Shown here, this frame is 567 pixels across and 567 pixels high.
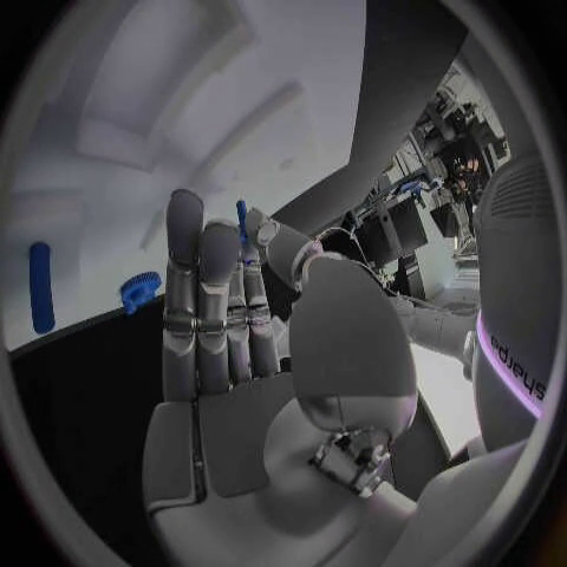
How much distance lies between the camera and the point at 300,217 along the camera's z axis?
360 mm

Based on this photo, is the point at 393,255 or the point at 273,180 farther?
the point at 393,255

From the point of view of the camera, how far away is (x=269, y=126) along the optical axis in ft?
0.296

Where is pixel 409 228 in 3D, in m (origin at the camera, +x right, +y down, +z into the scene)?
(0.903, -0.303, 0.859)

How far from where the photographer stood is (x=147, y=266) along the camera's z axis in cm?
15.7

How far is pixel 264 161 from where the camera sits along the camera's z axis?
0.120 meters

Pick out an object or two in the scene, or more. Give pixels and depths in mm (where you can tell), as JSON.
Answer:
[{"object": "blue cylinder", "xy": [43, 302]}, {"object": "gear", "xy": [141, 289], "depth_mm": 170}, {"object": "small blue peg", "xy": [241, 220]}]

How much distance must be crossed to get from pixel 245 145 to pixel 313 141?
2.80 inches

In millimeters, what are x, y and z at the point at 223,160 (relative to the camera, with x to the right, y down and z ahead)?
(-39, -70, 96)

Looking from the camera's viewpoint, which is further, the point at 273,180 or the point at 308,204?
the point at 308,204

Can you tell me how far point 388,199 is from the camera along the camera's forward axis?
0.950 metres

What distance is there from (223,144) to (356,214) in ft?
3.822

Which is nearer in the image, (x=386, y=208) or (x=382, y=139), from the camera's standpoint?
(x=382, y=139)

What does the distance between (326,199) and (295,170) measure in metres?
0.187

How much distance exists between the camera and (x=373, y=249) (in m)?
1.091

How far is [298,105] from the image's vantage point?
0.274 feet

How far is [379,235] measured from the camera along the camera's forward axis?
102.0cm

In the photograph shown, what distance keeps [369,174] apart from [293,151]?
10.22 inches
